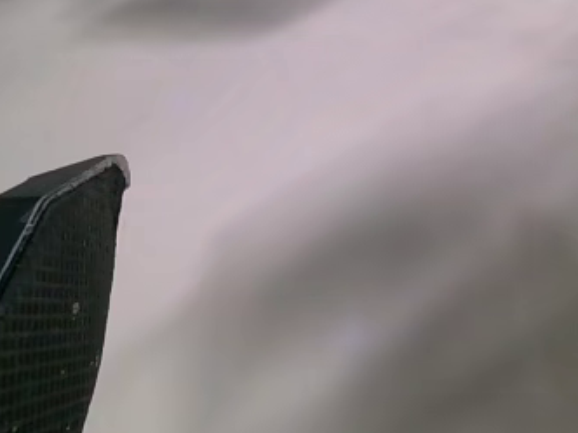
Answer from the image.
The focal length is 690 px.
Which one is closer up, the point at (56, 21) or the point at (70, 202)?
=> point at (70, 202)
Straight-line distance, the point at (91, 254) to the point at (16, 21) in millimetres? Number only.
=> 189
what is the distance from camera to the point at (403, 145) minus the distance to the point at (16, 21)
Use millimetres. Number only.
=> -61
